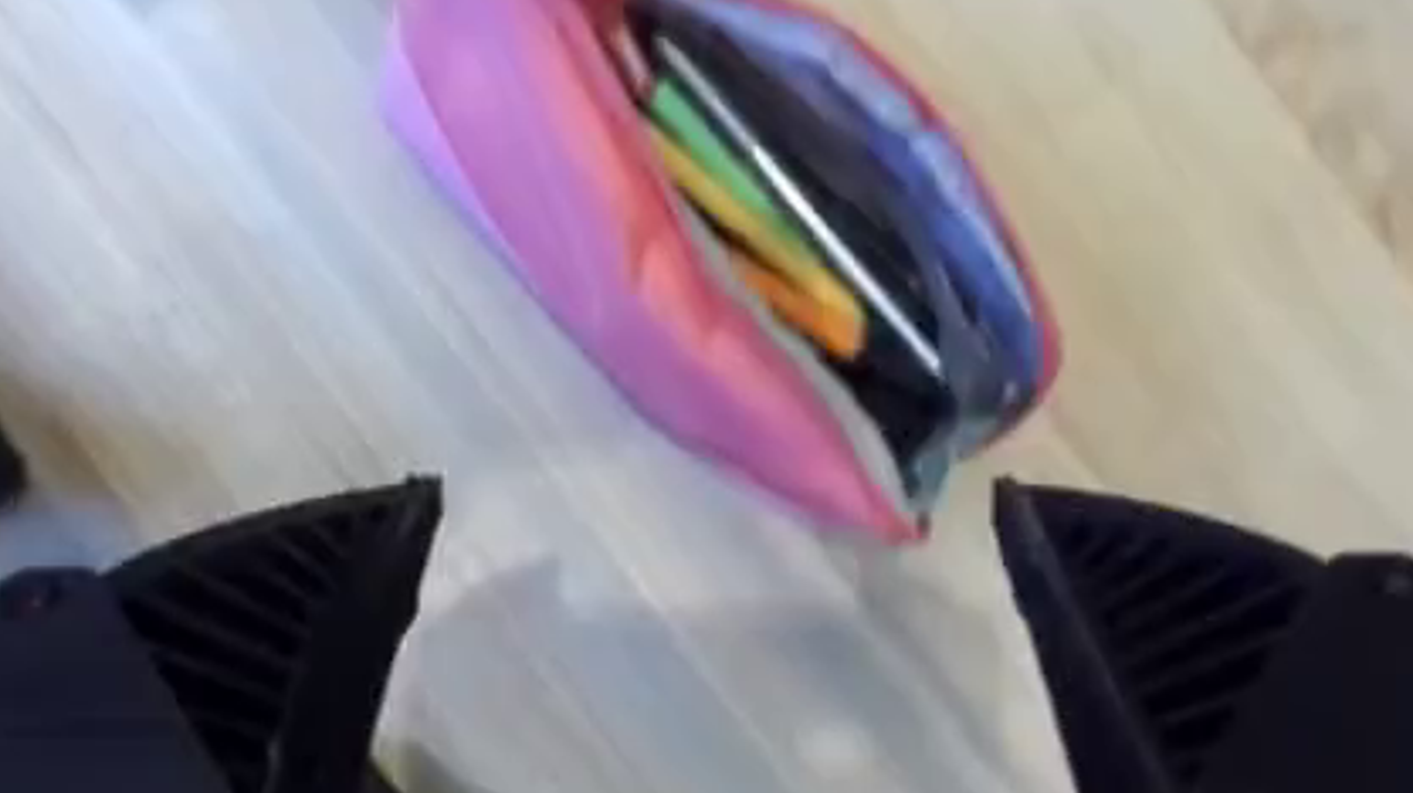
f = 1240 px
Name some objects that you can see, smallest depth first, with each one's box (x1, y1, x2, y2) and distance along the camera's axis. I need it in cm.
1. black pen: [651, 30, 945, 380]; 36.0 cm
2. green pen: [647, 75, 813, 254]; 37.1 cm
3. yellow pen: [651, 129, 864, 329]; 38.0 cm

